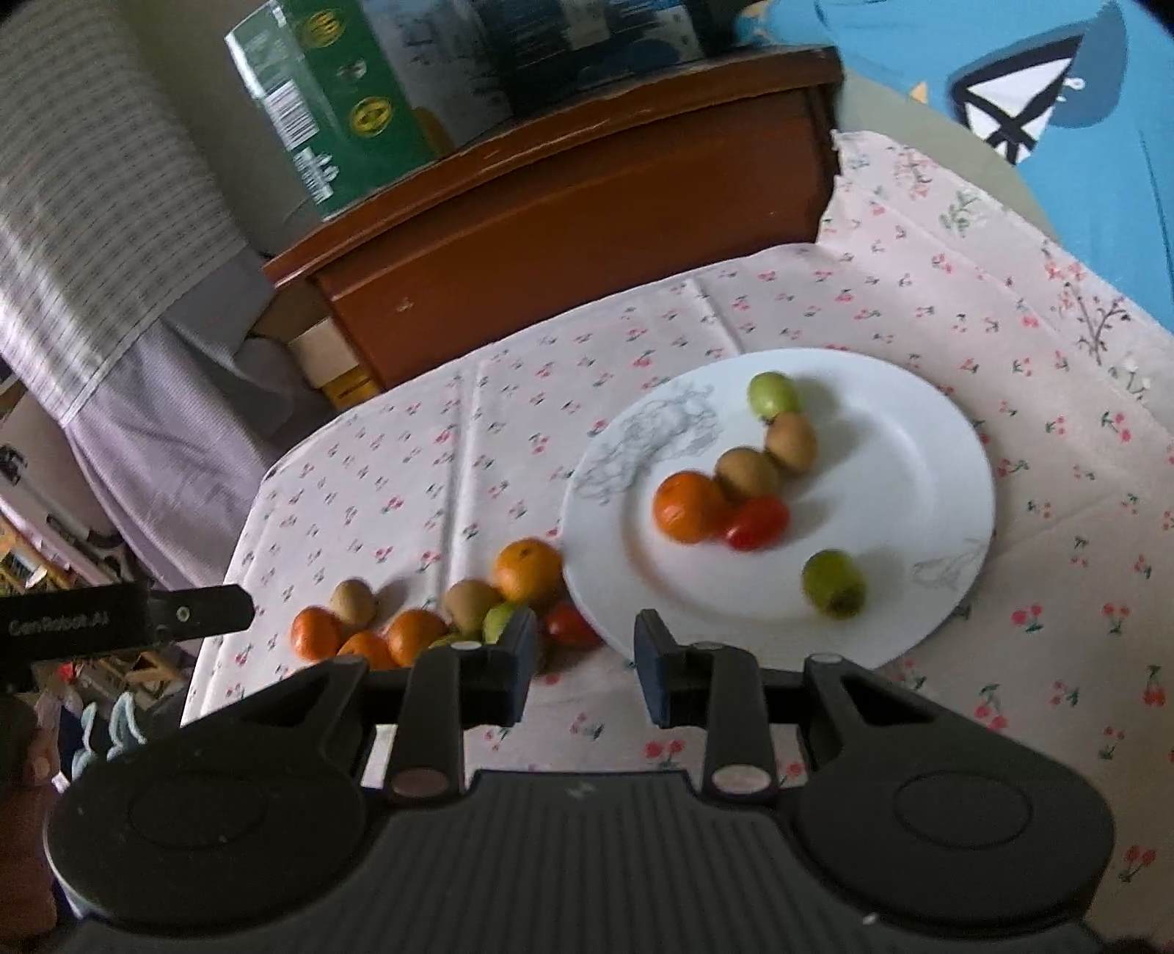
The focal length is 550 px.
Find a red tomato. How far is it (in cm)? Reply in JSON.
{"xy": [760, 521], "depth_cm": 22.0}
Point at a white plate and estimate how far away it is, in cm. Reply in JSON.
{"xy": [899, 492], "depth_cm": 21.7}
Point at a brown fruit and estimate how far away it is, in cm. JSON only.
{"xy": [792, 442], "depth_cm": 23.5}
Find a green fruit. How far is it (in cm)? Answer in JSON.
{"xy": [833, 581], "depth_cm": 18.0}
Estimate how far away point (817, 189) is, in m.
0.370
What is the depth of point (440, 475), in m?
0.367
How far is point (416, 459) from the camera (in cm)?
39.3
